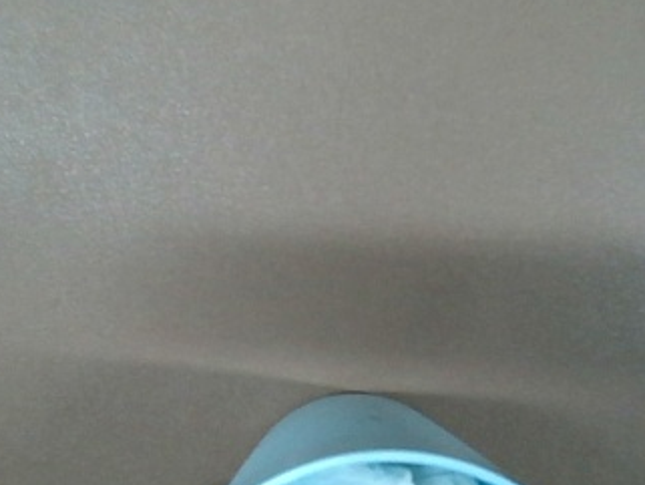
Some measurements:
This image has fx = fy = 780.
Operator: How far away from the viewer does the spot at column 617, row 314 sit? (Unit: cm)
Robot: 20.0
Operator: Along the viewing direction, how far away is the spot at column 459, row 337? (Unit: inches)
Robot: 7.8
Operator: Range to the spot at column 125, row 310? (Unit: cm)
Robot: 19.6
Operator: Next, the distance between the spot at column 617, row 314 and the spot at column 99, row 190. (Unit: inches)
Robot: 5.3
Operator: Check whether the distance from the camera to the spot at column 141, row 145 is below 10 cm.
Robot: No
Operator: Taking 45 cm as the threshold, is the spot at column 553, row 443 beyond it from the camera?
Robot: No
